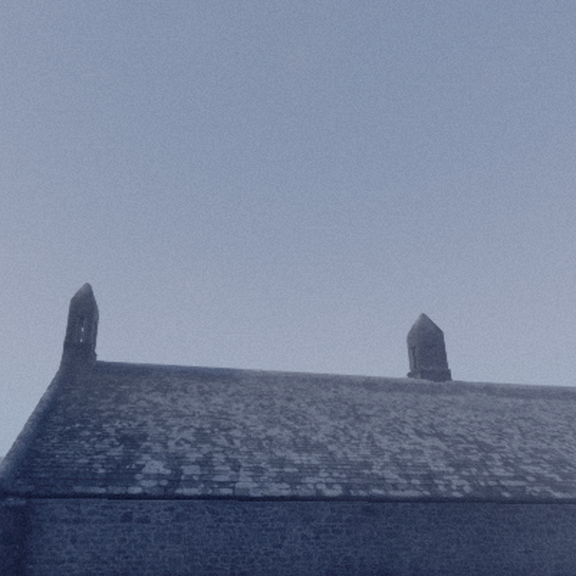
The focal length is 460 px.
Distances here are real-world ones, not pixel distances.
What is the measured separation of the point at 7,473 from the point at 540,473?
20136mm

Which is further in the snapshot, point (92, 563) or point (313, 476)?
point (313, 476)

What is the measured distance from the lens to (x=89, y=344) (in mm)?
20893

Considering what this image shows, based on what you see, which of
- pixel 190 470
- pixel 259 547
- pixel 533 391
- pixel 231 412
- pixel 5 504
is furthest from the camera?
pixel 533 391

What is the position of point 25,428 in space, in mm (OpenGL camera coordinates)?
(-9704, -5250, -15390)

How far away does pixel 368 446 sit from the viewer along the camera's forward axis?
61.5 feet

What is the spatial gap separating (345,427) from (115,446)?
9.72 meters

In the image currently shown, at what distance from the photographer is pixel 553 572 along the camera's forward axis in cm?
1659

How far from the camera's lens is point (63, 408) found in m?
17.3

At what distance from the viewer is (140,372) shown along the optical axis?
21213mm

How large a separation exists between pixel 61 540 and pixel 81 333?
38.8ft

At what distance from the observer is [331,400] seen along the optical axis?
72.6 feet

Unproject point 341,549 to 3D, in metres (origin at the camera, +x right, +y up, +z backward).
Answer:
(1.79, -8.98, -14.91)

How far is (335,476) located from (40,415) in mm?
11521

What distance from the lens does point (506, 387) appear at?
2698 cm

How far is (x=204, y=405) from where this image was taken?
63.6ft

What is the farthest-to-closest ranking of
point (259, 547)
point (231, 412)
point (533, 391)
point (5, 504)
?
1. point (533, 391)
2. point (231, 412)
3. point (259, 547)
4. point (5, 504)

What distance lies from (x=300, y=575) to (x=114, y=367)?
12.7 metres

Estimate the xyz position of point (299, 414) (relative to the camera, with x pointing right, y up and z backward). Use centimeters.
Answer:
(46, -580, -2016)

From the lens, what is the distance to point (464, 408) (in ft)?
78.4

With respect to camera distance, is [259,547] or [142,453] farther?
[142,453]

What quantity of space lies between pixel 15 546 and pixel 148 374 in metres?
9.96

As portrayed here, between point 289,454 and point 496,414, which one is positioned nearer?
point 289,454
